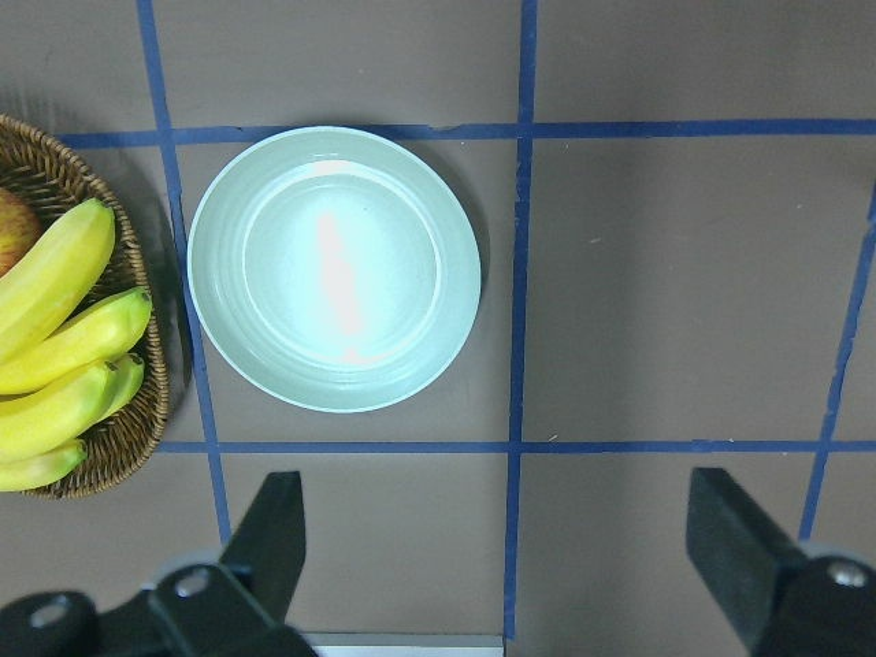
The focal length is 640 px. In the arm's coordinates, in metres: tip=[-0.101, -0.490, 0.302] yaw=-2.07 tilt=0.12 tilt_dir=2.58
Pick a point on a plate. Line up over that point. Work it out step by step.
Plate: at (336, 263)
Spot straight below the gripper: (478, 249)
Gap right in the image ≈ -0.098 m
Gap up in the image ≈ -0.012 m
Image right, in the arm's axes = (cos(yaw), sin(yaw)) = (cos(-2.07), sin(-2.07)) = (-0.479, -0.878)
Image up, in the arm's axes = (-sin(yaw), cos(yaw)) = (0.878, -0.479)
Move = gap right * image right + gap up * image up = -0.098 * (-0.479, -0.878) + (-0.012) * (0.878, -0.479) = (0.036, 0.092) m
New position = tip + move = (-0.101, -0.490) + (0.036, 0.092) = (-0.065, -0.398) m
Distance to move = sqrt(0.036^2 + 0.092^2) = 0.099 m
Lined up already (within 0.02 m)? 0.099 >= 0.02, so no
